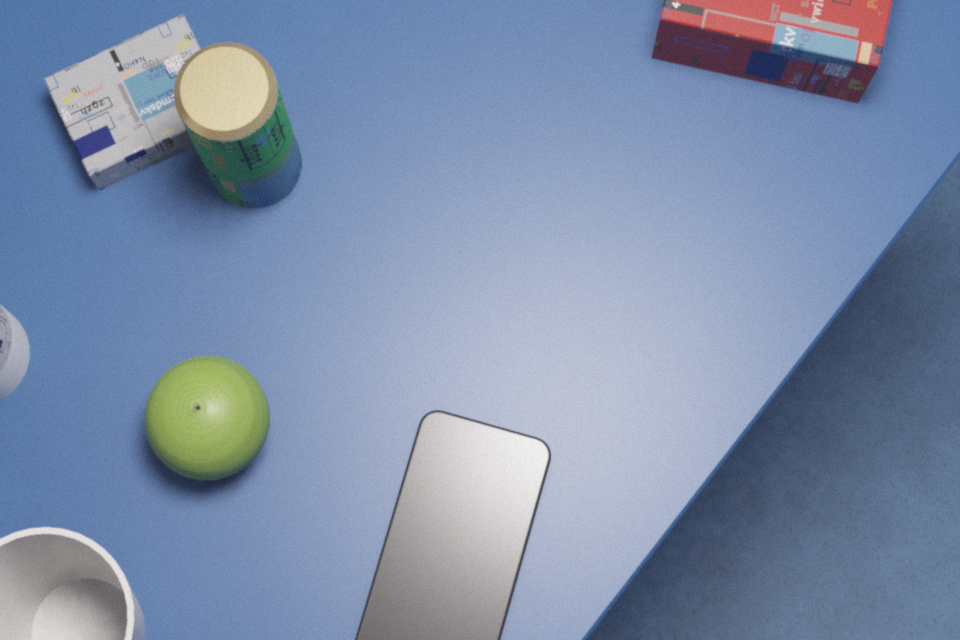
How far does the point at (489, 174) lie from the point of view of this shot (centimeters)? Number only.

109.3

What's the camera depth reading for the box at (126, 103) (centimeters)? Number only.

107.2

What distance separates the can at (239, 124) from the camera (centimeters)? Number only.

96.0

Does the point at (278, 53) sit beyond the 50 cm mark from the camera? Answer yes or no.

yes

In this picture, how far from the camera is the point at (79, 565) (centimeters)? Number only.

101.1

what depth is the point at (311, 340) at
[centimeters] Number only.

107.2

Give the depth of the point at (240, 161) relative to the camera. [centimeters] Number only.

99.7

